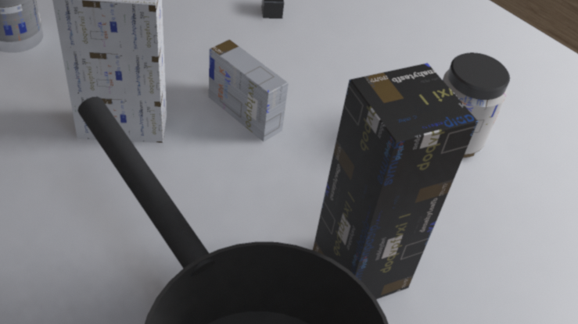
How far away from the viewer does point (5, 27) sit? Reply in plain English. Looks like 74.4 centimeters.
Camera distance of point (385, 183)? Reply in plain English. It's roughly 46.0 centimeters from the lens.
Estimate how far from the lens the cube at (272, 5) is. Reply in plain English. Maybe 85.0 centimeters.
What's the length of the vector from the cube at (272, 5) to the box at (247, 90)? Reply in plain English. Somewhere around 20.7 centimeters.
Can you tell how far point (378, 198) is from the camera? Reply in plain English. Maybe 47.1 centimeters.
